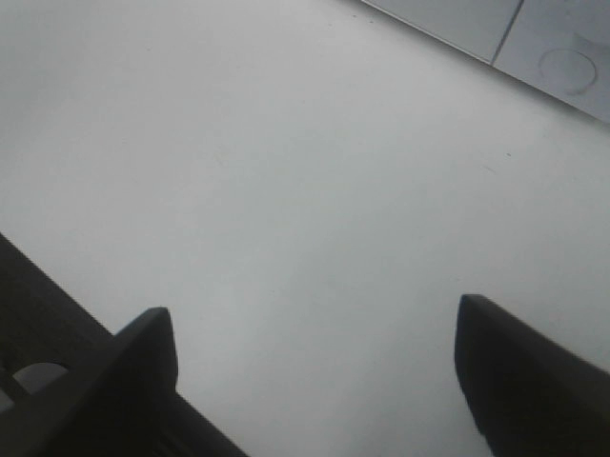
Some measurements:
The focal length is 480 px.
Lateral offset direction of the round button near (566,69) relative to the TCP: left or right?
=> right
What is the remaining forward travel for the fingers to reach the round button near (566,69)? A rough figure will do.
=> 8 in
